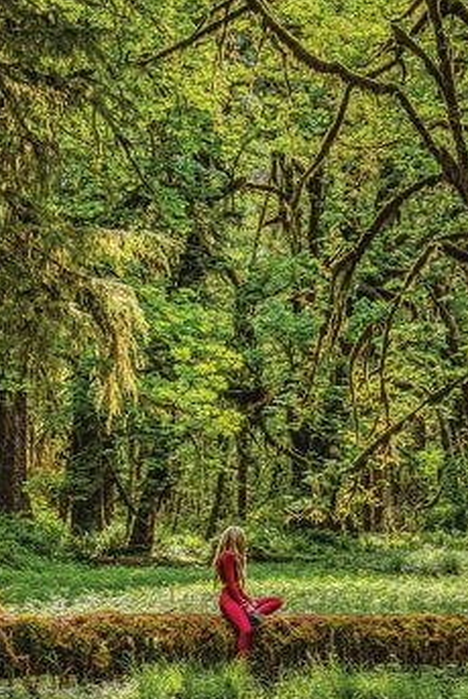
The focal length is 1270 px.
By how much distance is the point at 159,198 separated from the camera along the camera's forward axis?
23065mm

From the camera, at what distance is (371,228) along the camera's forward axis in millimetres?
16923

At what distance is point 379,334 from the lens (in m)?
20.7

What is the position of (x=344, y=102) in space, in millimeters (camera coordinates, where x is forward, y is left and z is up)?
(16609, -1434, 3163)

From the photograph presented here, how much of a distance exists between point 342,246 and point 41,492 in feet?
53.5

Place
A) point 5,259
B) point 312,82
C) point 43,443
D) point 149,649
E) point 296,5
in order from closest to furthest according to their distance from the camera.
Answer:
point 149,649 < point 5,259 < point 296,5 < point 312,82 < point 43,443

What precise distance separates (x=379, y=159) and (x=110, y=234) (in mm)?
7794

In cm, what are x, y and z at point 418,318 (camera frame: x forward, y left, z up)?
(2567, -373, 63)

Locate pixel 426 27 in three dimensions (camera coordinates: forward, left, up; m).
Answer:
(19.37, -2.89, 4.81)

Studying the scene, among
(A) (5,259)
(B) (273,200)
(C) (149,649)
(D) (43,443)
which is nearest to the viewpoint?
(C) (149,649)

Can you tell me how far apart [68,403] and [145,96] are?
5.93 metres

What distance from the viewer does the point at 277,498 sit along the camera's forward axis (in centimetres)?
2051

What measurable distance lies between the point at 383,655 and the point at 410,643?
0.95ft

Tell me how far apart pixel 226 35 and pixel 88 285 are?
4.14 meters

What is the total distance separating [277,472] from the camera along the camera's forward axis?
24.9 metres

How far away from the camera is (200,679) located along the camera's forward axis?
11298mm

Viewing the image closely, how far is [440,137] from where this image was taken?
2200 centimetres

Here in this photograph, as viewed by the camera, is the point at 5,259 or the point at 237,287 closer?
the point at 5,259

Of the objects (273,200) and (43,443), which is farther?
(43,443)

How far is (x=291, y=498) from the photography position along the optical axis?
20531 mm

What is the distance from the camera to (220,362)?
2362 centimetres

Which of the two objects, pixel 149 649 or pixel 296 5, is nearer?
pixel 149 649

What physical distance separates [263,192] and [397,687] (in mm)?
17606
